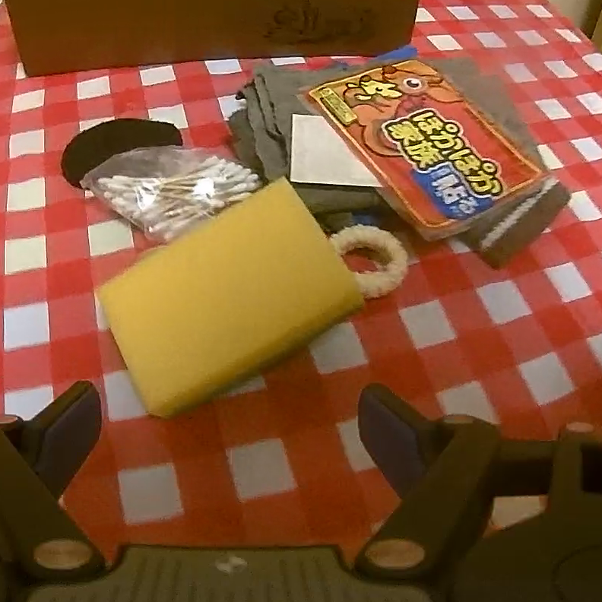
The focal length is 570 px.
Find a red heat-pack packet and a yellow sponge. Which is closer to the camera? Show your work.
Red heat-pack packet: at (438, 152), depth ≈ 32.4 cm
Yellow sponge: at (229, 296), depth ≈ 25.8 cm
Comparison: 25.8 < 32.4
Answer: yellow sponge
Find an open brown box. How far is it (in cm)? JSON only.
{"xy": [210, 0], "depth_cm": 41.5}
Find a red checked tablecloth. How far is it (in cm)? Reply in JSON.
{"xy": [514, 350], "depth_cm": 28.7}
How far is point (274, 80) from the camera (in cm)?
37.5
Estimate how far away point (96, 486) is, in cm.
24.9
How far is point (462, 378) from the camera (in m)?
0.278
